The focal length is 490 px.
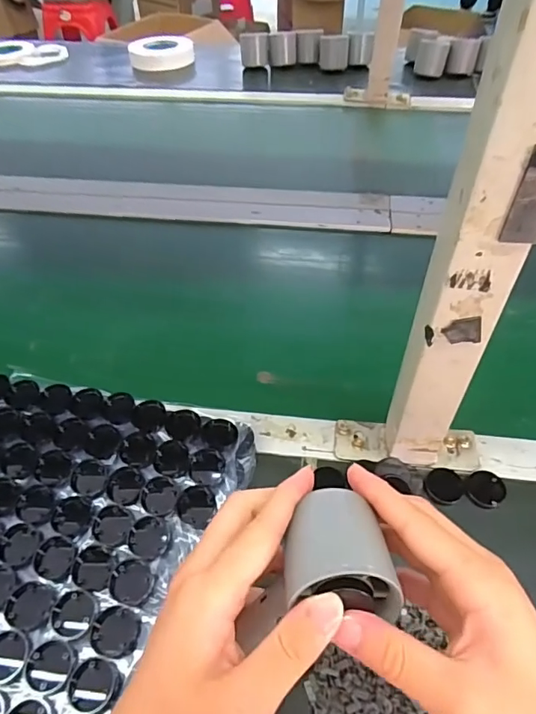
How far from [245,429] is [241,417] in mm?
25

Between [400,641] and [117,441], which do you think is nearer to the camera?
[400,641]

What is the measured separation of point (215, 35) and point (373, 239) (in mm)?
2119

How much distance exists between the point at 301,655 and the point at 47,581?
0.218 meters

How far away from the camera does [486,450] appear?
0.424 meters

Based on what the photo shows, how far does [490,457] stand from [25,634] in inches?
14.97

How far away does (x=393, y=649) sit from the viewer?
227 mm

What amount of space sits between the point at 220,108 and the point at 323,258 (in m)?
0.564

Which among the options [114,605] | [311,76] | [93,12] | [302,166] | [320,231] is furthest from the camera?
[93,12]

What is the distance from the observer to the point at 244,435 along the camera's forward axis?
1.361 feet

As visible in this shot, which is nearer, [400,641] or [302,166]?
[400,641]

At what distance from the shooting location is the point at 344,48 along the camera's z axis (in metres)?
0.968

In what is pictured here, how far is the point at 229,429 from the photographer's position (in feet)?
1.361

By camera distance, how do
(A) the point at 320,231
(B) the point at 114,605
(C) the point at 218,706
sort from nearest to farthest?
(C) the point at 218,706 → (B) the point at 114,605 → (A) the point at 320,231

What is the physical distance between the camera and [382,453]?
1.369 feet

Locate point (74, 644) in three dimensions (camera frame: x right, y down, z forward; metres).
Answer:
(-0.129, 0.191, 0.325)

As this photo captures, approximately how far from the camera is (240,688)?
21.8cm

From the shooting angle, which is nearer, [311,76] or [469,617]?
[469,617]

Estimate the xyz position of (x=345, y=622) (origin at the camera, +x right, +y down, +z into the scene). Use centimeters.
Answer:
(3.8, 12.9, 23.8)

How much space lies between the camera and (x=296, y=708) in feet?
1.073

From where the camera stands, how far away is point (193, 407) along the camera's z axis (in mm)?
433

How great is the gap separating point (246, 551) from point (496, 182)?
8.48 inches

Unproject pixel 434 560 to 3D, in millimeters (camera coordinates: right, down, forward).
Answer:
(83, 101, 242)
